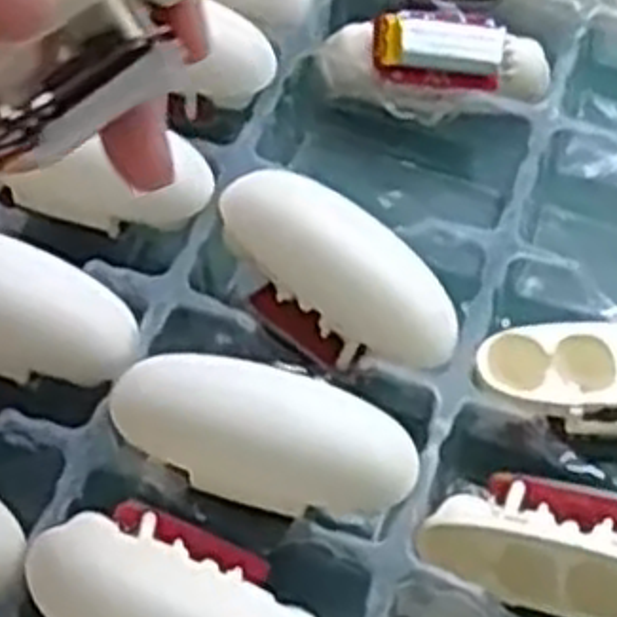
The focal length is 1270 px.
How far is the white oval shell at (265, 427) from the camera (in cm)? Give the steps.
Edge pixels: (109, 393), (416, 482)
Physical span ≈ 7.0 cm
Span in the image = √((416 - 109)² + (482 - 393)²) = 320 px
Depth = focal length · physical span / span in the image = 1270 · 7.0 / 320 = 27.8 cm
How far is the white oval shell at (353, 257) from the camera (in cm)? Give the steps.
Edge pixels: (252, 172), (431, 370)
Physical span ≈ 6.4 cm
Span in the image = √((431 - 252)² + (370 - 172)²) = 267 px
Depth = focal length · physical span / span in the image = 1270 · 6.4 / 267 = 30.4 cm
